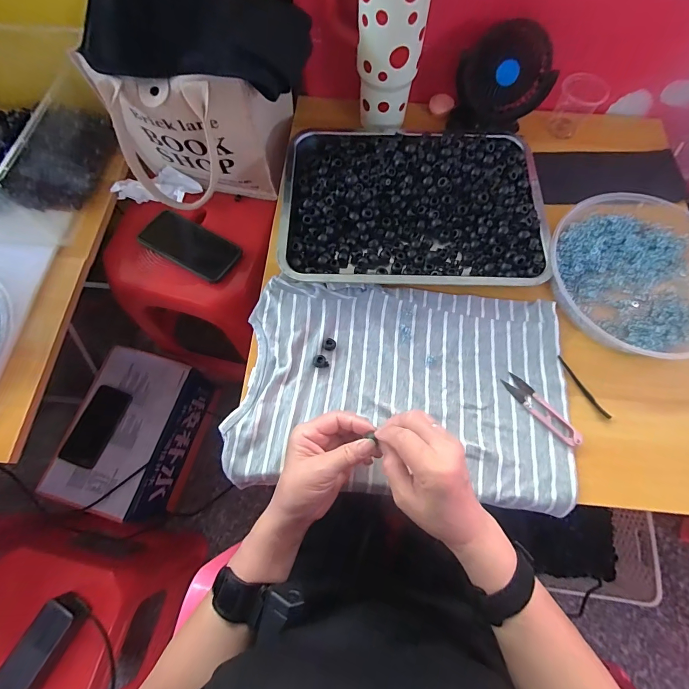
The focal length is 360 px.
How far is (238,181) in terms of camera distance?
586 millimetres

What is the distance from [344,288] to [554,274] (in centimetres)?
25.8

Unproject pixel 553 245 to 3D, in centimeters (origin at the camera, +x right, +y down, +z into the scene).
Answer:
(26.4, -12.5, 45.5)

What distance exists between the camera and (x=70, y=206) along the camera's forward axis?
56.4 centimetres

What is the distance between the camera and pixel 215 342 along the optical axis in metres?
1.014

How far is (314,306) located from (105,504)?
23.76 inches

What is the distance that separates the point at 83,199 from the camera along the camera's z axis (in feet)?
1.905

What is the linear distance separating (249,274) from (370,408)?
31.4 cm

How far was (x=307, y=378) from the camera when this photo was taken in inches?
17.25

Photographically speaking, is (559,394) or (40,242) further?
(40,242)

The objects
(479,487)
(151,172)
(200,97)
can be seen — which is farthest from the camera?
(151,172)

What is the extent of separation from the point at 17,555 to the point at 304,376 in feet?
2.194

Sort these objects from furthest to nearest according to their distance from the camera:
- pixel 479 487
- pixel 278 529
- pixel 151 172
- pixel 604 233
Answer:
pixel 151 172 > pixel 604 233 > pixel 479 487 > pixel 278 529

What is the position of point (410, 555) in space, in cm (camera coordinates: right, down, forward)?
(9.4, 30.0, 51.3)

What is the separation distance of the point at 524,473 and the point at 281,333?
0.325 m

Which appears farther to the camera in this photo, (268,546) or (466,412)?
(466,412)

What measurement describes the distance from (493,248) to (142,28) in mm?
498

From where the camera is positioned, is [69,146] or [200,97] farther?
[69,146]

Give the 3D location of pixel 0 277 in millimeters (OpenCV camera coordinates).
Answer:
(-517, -101, 543)

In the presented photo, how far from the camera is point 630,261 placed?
0.478 meters

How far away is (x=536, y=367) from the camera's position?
0.438 metres

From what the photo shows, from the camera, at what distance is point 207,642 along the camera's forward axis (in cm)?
33.1

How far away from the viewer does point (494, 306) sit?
0.466m
